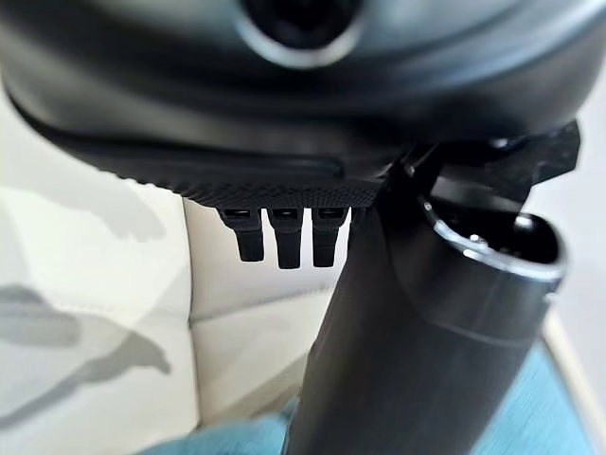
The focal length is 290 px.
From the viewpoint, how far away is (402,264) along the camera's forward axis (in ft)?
0.23

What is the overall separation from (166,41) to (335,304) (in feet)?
0.26

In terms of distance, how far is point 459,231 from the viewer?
70 mm

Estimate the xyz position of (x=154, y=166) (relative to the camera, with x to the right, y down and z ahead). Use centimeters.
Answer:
(-3.6, -1.6, 6.4)

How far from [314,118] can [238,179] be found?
1.03 inches

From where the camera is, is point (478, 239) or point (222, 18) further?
point (478, 239)

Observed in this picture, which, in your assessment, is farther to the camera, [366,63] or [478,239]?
[478,239]

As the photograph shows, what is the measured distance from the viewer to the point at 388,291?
0.242ft

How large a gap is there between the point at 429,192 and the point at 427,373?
1.75 inches

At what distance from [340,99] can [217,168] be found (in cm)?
3.1

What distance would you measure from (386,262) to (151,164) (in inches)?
2.36

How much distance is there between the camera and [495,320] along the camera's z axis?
0.06 metres

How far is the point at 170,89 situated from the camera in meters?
0.05

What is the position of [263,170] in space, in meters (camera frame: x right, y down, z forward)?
(-0.012, -0.015, 0.065)

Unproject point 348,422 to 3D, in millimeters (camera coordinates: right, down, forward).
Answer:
(10, 56, 88)

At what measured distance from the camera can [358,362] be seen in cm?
8.4

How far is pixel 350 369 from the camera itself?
87 mm

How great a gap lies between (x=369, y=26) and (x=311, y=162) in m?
0.03

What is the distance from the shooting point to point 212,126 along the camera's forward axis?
5.6 cm

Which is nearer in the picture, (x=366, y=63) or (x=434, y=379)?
(x=366, y=63)

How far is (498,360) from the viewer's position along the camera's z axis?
2.65 inches
